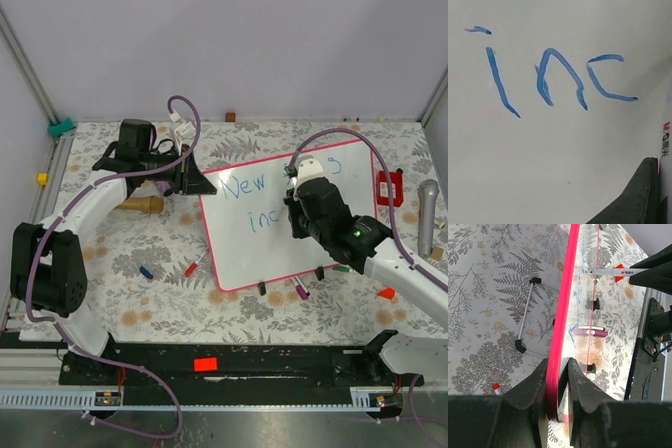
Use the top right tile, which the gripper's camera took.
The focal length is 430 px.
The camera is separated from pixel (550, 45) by 7.5 inches.
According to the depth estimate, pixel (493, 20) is 7.5 inches from the camera.
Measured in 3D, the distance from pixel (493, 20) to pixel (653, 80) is 2.8 inches.
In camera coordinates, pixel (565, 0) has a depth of 6.9 inches.
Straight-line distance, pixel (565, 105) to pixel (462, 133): 2.4 inches.
